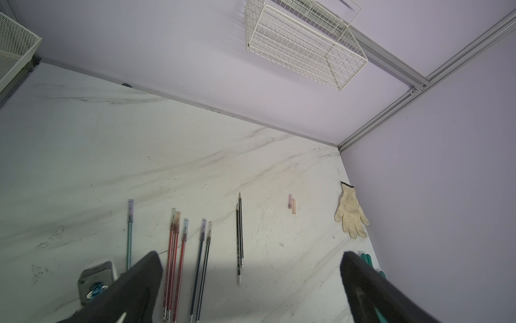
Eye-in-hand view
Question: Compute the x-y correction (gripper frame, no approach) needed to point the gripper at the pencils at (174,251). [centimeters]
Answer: 17.8 left, 27.0 down

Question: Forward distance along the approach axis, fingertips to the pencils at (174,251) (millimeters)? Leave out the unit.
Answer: 214

